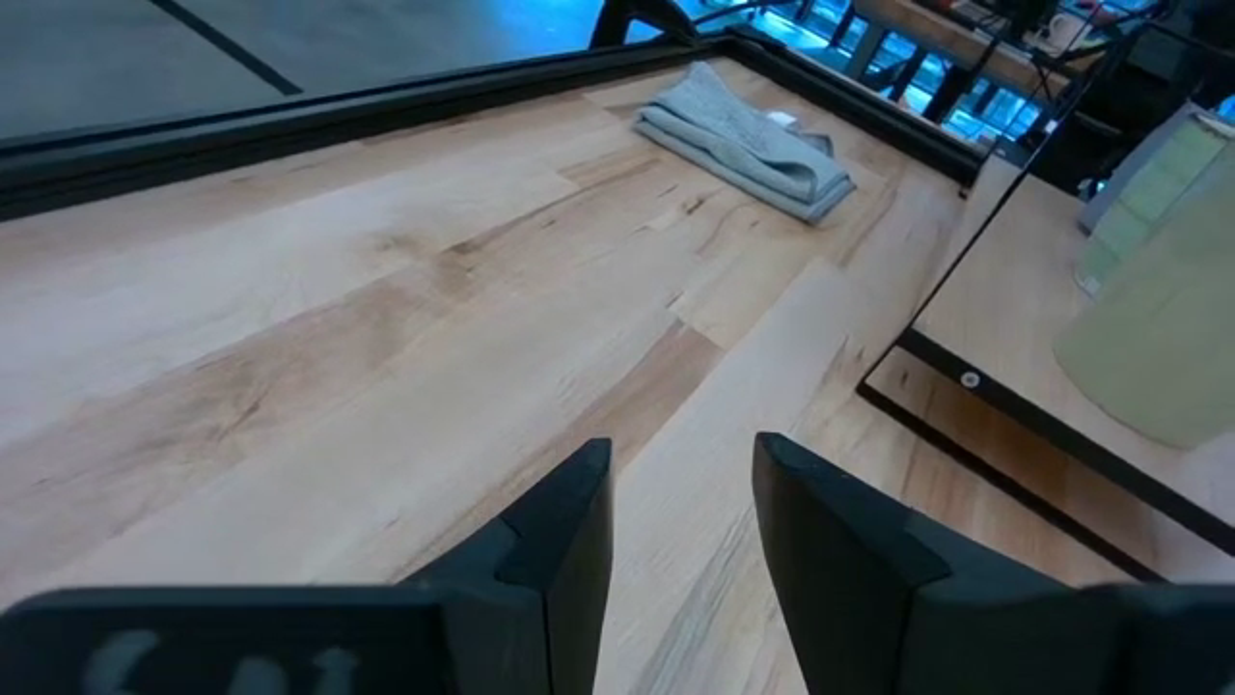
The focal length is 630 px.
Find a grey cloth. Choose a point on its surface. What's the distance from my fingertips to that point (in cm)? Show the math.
Where the fingertips would meet: pixel (681, 463), depth ≈ 11.0 cm
Grey cloth: pixel (697, 118), depth ≈ 47.2 cm
Forward = object depth - fingertip depth = 47.2 - 11.0 = 36.2 cm
Right of the fingertips ≈ 4.6 cm
Down from the fingertips ≈ -19.7 cm
Distance = √(forward² + right² + down²) = √(36.2² + 4.6² + (-19.7)²) = 41.5 cm
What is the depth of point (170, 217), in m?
0.253
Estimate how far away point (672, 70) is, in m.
0.594
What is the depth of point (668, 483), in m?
0.237
